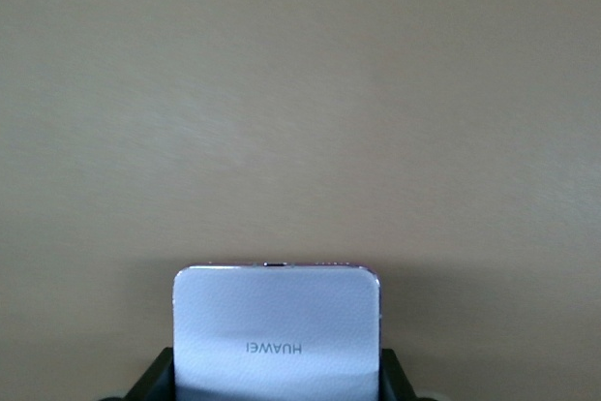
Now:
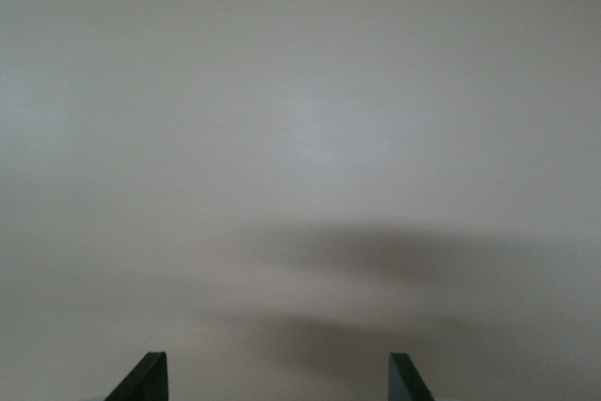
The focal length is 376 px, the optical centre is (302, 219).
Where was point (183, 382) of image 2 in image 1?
out of view
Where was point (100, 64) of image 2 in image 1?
out of view
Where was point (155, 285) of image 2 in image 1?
out of view
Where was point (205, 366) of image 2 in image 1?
out of view
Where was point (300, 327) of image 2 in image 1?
out of view
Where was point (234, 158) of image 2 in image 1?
out of view
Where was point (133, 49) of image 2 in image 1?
out of view
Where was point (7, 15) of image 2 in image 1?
out of view
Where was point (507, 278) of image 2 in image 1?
[89, 138]
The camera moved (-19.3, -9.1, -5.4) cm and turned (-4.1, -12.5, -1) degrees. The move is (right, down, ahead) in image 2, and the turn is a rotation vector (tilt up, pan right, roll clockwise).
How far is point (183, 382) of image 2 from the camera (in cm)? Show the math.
In image 1: out of view, so can't triangulate
Estimated depth ≈ 29.4 cm
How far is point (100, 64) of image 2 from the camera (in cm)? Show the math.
In image 1: out of view, so can't triangulate
Estimated depth ≈ 27.8 cm
